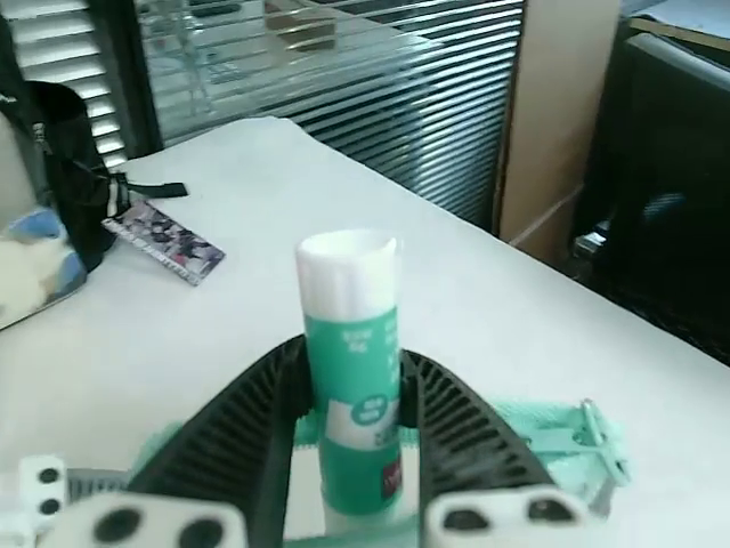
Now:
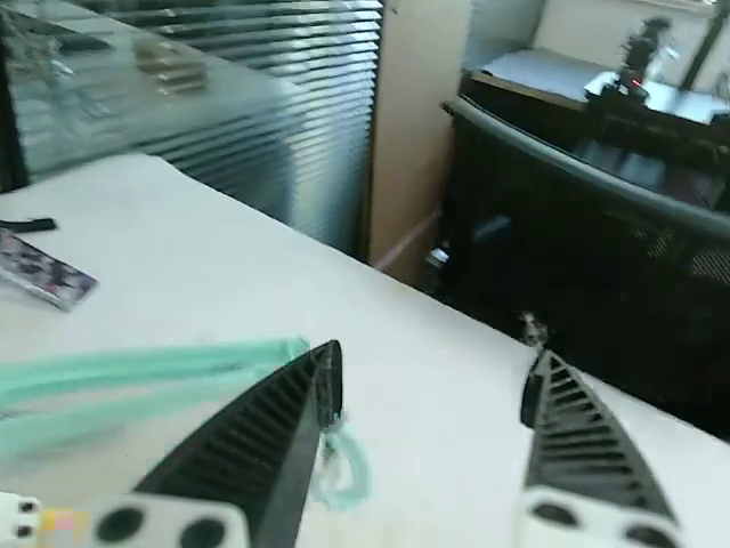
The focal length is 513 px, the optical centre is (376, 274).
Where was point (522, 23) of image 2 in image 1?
out of view
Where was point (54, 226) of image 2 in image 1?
[185, 192]
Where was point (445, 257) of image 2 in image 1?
[601, 240]
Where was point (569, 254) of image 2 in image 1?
out of view
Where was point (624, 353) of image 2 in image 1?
out of view
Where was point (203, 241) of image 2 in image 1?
[331, 212]
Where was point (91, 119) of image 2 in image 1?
[222, 79]
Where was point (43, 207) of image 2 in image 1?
[177, 171]
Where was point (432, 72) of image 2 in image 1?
[587, 18]
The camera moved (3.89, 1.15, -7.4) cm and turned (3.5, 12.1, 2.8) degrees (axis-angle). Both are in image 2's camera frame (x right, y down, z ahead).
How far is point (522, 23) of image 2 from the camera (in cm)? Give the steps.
In image 1: out of view, so can't triangulate
Depth by eye ≈ 156.5 cm
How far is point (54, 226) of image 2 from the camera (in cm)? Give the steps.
In image 1: (185, 192)
Lens distortion: small
Corrected for the turn = (185, 192) rotated by (-3.5, -12.1, -2.8) degrees = (48, 230)
Shift in x = 48 − 54 = -6 px, too small to triangulate
Depth by eye ≈ 59.8 cm
